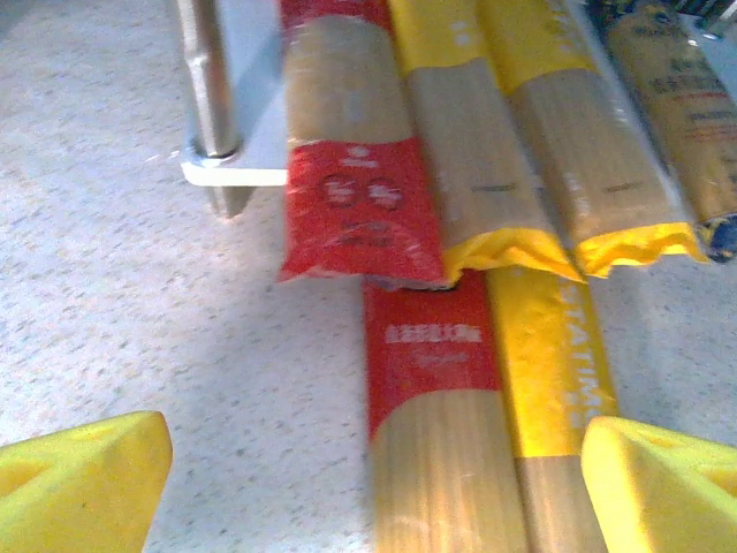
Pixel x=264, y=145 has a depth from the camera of 276 mm.
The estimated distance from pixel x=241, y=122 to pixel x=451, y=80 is 138 mm.
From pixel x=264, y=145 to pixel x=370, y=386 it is 162 mm.
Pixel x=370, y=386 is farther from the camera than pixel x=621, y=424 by 194 mm.
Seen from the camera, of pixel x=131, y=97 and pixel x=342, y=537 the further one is pixel x=131, y=97.
